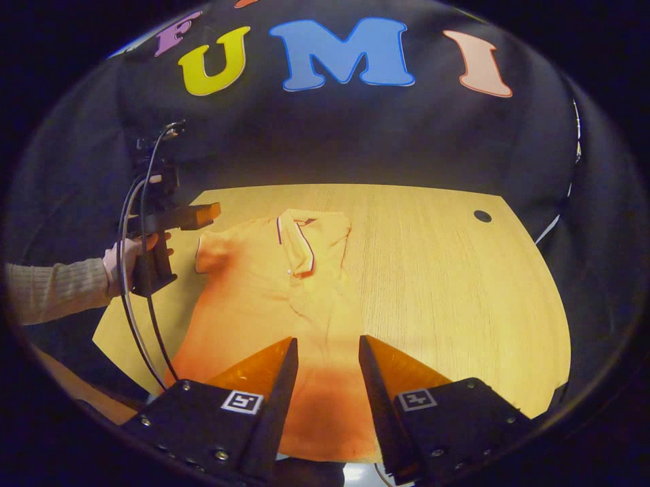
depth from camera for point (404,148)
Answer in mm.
528mm.
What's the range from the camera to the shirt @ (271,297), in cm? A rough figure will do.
34cm.
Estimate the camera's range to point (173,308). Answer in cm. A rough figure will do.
34cm.
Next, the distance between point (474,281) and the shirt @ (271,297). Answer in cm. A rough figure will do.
36cm.
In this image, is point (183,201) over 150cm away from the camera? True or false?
False.
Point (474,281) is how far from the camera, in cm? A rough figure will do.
32cm.
